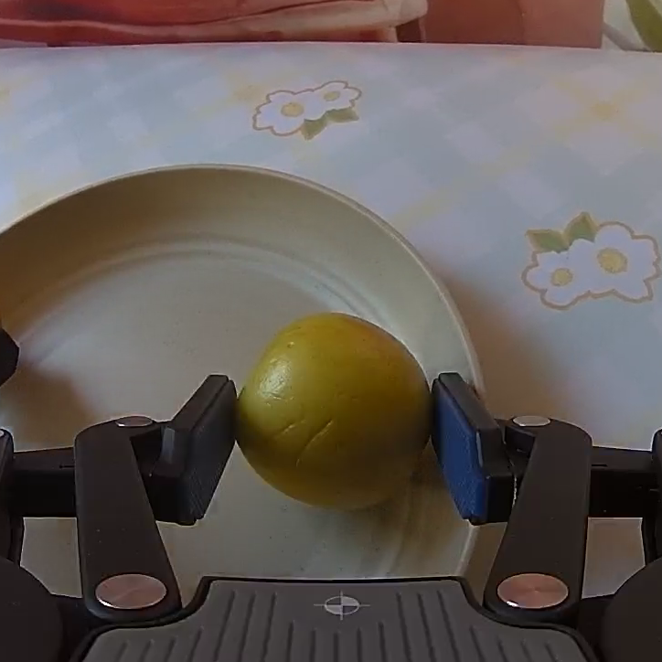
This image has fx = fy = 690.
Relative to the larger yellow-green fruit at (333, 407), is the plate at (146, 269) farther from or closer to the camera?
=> farther
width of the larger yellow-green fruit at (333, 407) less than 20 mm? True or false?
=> false
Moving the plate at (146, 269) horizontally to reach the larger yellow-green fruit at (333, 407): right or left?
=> right
